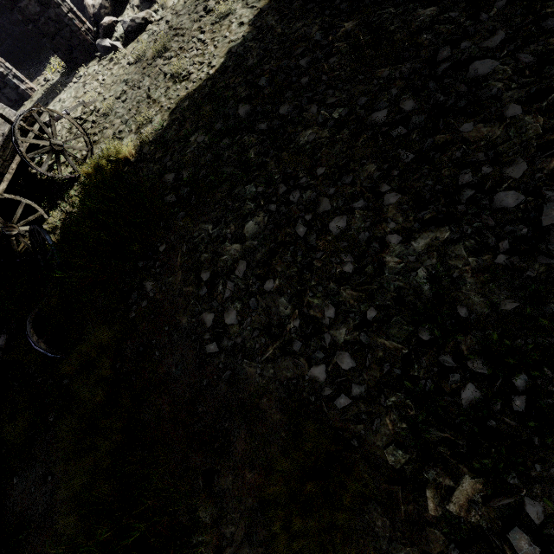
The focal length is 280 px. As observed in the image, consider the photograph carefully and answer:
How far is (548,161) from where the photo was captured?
229 centimetres

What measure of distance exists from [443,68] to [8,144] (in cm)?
680

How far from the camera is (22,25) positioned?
9.70 meters

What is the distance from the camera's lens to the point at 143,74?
247 inches

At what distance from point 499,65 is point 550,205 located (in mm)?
1762

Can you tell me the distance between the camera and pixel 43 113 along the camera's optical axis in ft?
17.1

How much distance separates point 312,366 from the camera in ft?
8.02

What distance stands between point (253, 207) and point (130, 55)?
683cm

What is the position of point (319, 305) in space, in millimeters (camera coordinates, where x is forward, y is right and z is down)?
(2625, 406, 275)

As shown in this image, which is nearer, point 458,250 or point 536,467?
point 536,467

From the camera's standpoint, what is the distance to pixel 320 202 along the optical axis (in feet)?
9.99

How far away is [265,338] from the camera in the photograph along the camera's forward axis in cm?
273

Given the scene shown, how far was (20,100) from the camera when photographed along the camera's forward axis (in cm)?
888

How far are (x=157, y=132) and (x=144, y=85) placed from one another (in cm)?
198

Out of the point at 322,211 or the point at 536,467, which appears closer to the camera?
the point at 536,467

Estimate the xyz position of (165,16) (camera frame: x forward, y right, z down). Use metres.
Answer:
(7.13, -2.86, -6.70)

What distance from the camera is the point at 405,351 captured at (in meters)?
2.19

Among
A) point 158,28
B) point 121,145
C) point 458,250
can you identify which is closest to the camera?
point 458,250

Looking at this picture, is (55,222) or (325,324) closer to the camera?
(325,324)

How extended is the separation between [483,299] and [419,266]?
518 millimetres

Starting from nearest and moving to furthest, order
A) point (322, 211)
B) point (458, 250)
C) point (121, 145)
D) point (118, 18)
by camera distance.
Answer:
point (458, 250), point (322, 211), point (121, 145), point (118, 18)

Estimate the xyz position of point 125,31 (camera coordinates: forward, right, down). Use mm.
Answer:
(7207, -3930, -6385)

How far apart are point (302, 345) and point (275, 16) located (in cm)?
587
